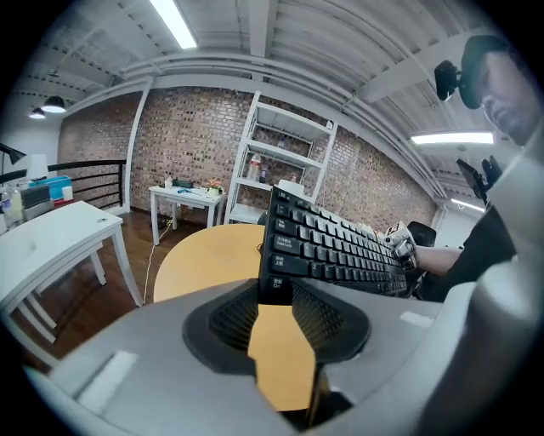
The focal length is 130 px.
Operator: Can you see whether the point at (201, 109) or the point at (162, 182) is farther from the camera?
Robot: the point at (162, 182)
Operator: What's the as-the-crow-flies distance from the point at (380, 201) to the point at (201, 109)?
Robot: 3.84 meters
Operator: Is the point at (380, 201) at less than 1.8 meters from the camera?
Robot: no
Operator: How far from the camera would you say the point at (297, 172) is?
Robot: 2.01 meters
